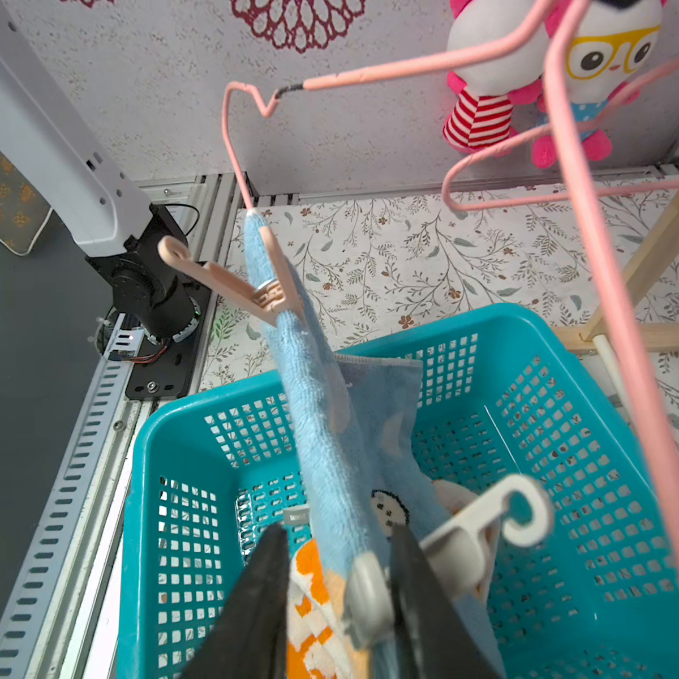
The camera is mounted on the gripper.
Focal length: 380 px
Is the small pale clothespin seen at [275, 298] beyond where the jaws end up after a 4 centimeters advance along their pointing direction?

yep

how much left or right till im lined up with the small pale clothespin seen at [275, 298]
In centimeters, please. Digits only. Count right as positive.

-2.8

up/down in my cam frame to face the small pale clothespin seen at [275, 298]

up

